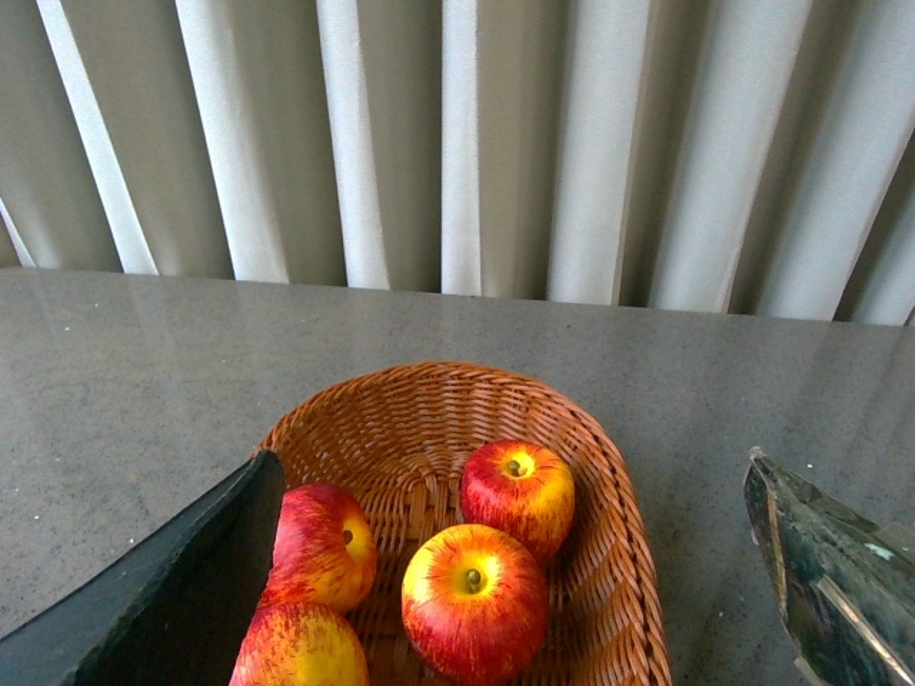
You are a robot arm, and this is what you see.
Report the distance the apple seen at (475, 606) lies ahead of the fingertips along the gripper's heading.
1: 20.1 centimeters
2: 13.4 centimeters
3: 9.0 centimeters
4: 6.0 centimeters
3
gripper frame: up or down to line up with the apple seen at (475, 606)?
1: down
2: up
1
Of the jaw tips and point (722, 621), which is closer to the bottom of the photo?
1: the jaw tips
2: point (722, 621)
2
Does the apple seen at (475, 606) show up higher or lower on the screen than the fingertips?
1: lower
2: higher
1
